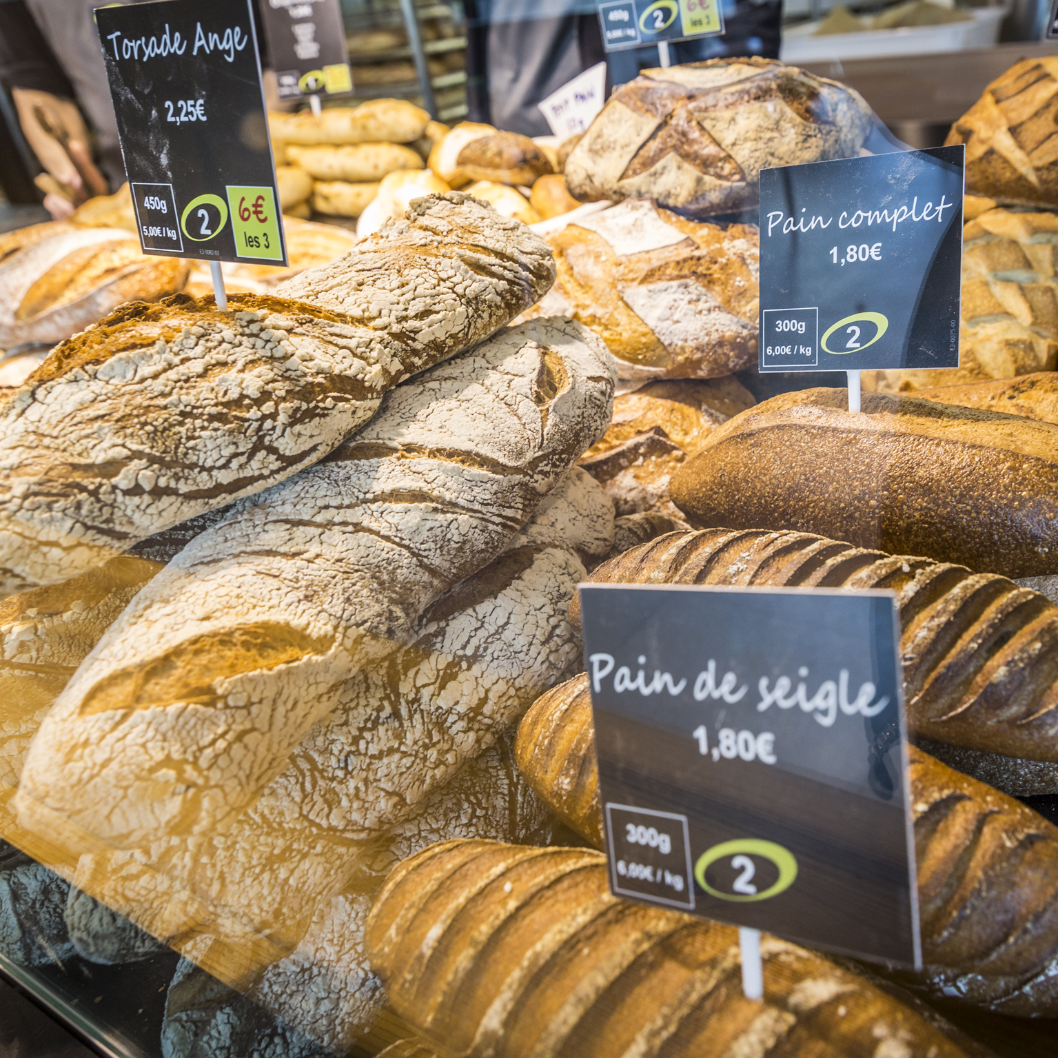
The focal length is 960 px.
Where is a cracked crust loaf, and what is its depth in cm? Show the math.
Location: (310, 591)
Opposite edges: (34, 828), (595, 338)
Span in pixels = sqrt((595 - 34)^2 + (828 - 338)^2) = 745 px
Actual span: about 31.2 cm
Distance from the camera = focal length * actual span / span in pixels = 960 * 31.2 / 745 = 40.2 cm
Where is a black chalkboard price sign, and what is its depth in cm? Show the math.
Location: (756, 759)
Opposite edges: (648, 587), (899, 965)
Span in pixels = sqrt((899 - 648)^2 + (965 - 587)^2) = 454 px
Actual span: about 13.3 cm
Distance from the camera = focal length * actual span / span in pixels = 960 * 13.3 / 454 = 28.1 cm
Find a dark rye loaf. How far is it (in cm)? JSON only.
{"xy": [918, 484], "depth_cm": 45.8}
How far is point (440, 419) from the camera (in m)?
0.458
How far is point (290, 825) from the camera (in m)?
0.407
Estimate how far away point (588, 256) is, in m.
0.664
